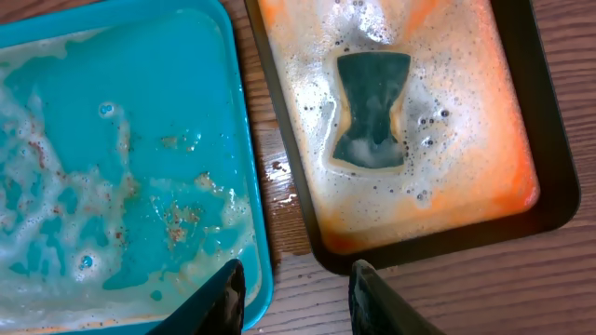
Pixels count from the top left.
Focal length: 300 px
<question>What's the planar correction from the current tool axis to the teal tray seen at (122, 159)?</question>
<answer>16.1 cm to the left and 3.9 cm down</answer>
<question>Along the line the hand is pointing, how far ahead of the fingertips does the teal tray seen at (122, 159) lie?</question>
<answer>18.2 cm</answer>
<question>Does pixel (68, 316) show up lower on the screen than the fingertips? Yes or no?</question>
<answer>Yes</answer>
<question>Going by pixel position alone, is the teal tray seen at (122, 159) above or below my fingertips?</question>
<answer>Above</answer>
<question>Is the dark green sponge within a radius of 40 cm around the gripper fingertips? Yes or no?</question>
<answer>Yes</answer>
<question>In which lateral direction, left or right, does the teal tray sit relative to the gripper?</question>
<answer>Left</answer>
